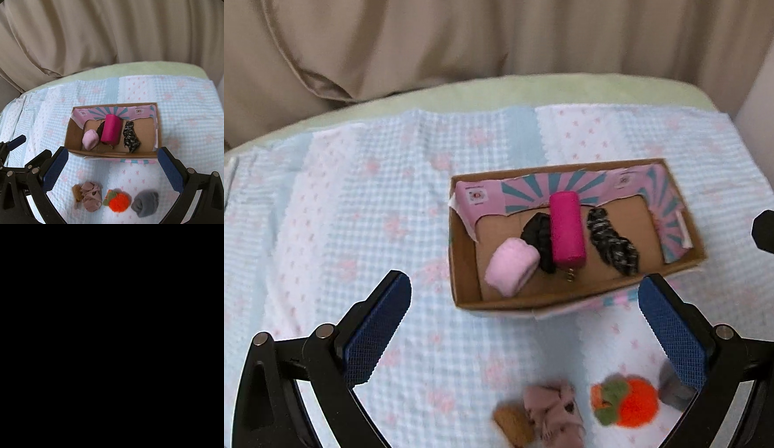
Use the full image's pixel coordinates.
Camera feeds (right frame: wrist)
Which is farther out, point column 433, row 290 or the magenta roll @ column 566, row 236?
Point column 433, row 290
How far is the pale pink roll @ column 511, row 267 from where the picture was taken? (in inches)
Approximately 13.7 in
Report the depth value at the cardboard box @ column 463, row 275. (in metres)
Approximately 0.334 m
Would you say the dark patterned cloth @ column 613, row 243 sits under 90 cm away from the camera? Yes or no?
Yes
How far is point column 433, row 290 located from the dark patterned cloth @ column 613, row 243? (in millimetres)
Approximately 271 mm
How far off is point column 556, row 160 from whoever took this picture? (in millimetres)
Approximately 489 mm
